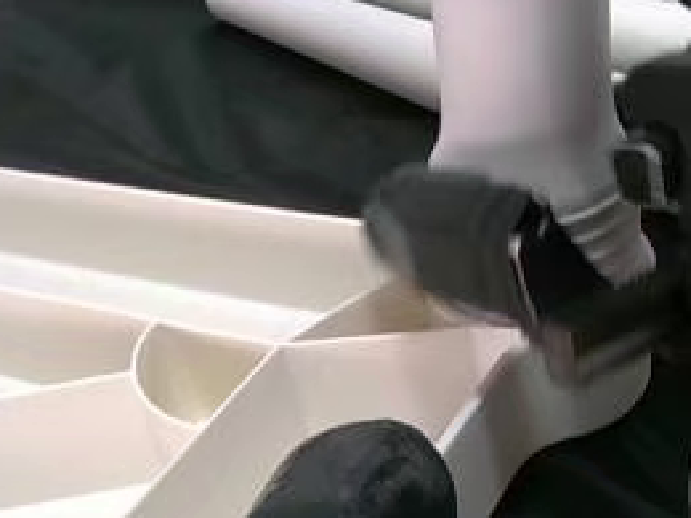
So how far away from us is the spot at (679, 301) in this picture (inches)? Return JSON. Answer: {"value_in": 7.0}
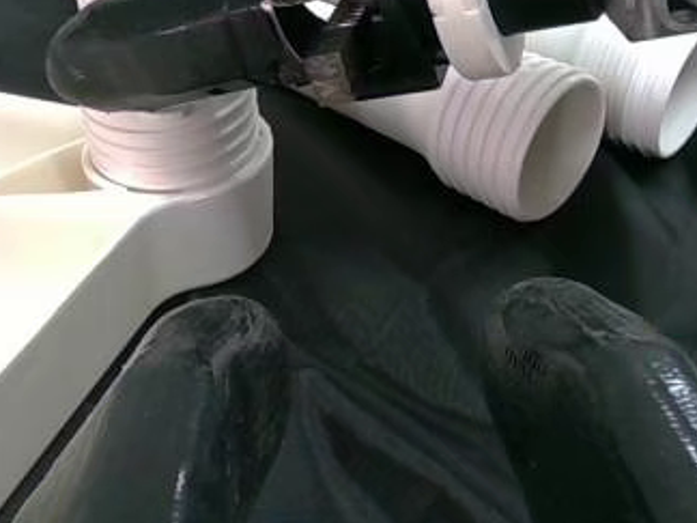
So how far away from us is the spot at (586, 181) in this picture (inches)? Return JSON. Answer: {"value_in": 11.9}
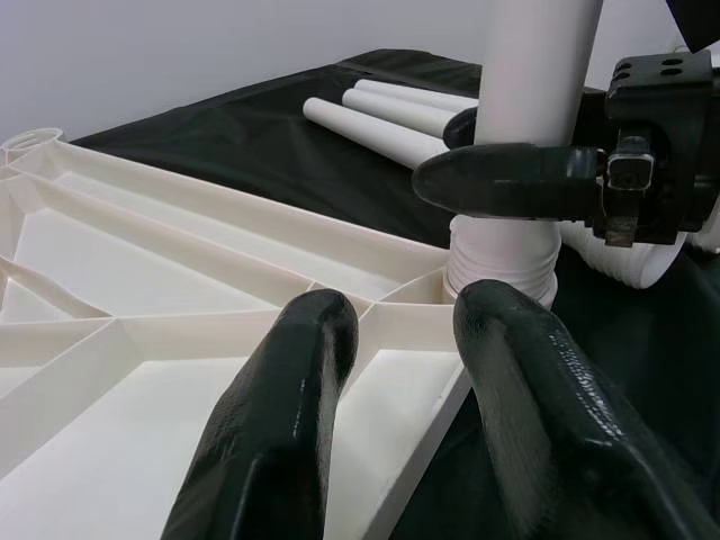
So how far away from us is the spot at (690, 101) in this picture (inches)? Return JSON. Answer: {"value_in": 5.2}
